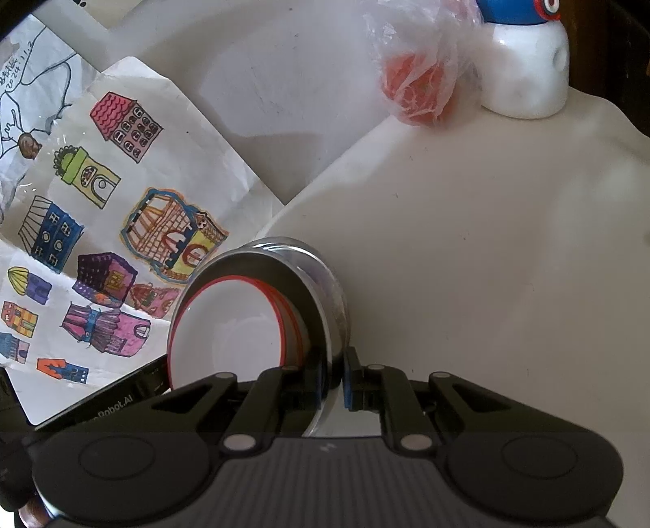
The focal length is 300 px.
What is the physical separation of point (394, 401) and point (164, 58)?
9.96 inches

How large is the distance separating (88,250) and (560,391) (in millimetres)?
386

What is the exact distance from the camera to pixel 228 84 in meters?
0.196

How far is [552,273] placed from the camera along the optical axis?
16.5 centimetres

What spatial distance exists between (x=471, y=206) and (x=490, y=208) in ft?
0.049

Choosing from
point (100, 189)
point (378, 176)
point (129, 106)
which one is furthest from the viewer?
point (378, 176)

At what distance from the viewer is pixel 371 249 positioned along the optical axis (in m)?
0.239

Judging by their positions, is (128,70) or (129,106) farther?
(129,106)

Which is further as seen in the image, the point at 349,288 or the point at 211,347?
the point at 349,288

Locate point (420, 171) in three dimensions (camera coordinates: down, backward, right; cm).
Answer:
(-9.8, -24.5, 8.1)

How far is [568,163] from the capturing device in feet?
0.585

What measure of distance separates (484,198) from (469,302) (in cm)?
8.7

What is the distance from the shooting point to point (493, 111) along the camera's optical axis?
22.5 centimetres

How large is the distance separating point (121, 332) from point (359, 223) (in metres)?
0.293

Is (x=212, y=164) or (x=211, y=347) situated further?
(x=212, y=164)

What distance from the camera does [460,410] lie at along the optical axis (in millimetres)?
65

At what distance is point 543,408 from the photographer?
14.0 cm

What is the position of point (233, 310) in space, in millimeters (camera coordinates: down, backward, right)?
(15, -152, -50)

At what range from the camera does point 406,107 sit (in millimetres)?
228

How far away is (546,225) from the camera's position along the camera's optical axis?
177 millimetres

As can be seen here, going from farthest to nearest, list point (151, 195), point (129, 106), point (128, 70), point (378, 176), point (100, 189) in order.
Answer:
point (378, 176)
point (151, 195)
point (100, 189)
point (129, 106)
point (128, 70)

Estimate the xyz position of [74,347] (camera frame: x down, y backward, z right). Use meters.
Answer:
(0.078, -0.255, -0.301)

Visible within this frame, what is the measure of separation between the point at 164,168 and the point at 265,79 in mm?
114
